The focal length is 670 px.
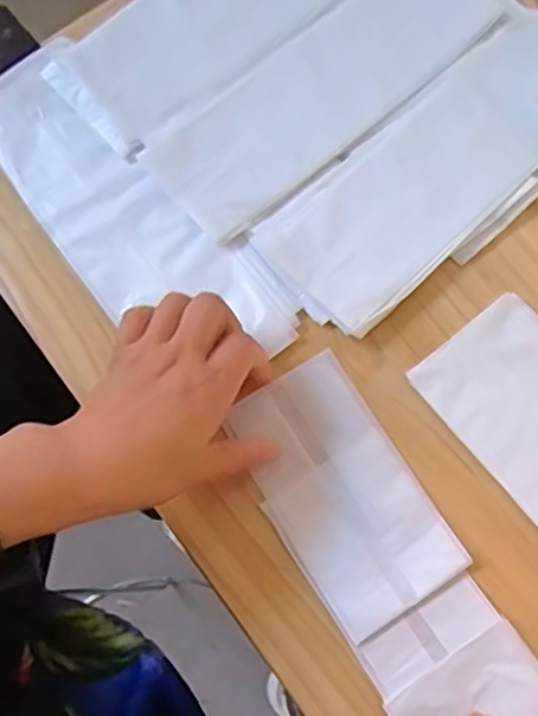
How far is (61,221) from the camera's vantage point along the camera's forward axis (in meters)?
0.452

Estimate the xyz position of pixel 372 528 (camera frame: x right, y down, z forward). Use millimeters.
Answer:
(60, 99, 372)

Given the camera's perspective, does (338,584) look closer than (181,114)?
Yes

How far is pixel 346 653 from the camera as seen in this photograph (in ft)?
1.151

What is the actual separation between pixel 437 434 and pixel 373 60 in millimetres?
256

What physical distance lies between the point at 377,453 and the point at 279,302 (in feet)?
0.366

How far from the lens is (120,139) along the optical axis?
45.8 cm

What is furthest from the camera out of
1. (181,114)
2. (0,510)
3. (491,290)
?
(181,114)

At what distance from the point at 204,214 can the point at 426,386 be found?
0.176 m

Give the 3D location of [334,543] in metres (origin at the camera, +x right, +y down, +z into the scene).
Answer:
(0.038, 0.108, 0.372)

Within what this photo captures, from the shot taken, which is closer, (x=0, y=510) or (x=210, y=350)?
(x=0, y=510)

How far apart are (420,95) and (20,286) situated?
0.288 meters

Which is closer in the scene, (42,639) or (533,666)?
(533,666)

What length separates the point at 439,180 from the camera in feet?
1.422

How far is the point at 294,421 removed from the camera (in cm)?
39.5

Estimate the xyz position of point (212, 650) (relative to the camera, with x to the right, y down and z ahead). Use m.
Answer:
(-0.073, 0.384, 0.844)

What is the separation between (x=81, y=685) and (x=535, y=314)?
1.245 ft

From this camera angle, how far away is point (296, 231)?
16.79 inches

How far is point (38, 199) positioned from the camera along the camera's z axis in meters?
0.455

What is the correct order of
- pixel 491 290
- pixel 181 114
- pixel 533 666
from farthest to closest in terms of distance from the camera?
pixel 181 114 → pixel 491 290 → pixel 533 666

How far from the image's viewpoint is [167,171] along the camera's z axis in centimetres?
45.2

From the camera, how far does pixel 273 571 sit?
37.2 cm

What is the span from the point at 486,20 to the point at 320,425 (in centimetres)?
30.1
